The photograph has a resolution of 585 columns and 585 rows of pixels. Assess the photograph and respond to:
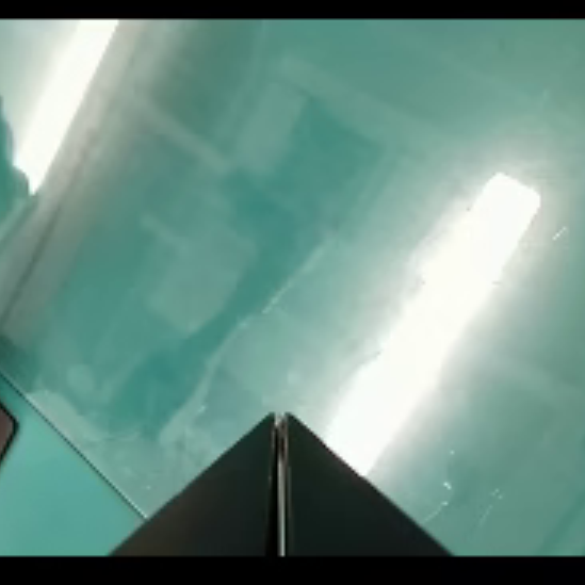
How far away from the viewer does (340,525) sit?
0.113 metres

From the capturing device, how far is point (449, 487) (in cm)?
41.1

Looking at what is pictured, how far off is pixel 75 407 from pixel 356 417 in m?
0.229

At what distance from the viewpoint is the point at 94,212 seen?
546mm

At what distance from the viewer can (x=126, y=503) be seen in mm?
515

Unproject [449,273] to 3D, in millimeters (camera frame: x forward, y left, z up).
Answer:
(419, -87, 11)

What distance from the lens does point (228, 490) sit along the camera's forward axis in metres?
0.122

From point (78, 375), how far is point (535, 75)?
0.367 meters

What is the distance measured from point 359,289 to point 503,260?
0.274 ft

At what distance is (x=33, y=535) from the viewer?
0.555 meters

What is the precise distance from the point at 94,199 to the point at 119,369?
0.130 metres

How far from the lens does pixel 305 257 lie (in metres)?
0.459

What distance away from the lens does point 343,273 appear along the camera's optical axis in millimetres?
447

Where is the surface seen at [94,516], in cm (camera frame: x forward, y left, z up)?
(52.8, 14.7, -16.6)

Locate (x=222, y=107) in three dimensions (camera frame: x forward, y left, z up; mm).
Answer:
(497, 48, 125)

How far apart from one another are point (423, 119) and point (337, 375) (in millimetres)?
157

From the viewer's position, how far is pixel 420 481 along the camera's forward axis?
1.374ft

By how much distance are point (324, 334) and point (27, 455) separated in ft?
0.906
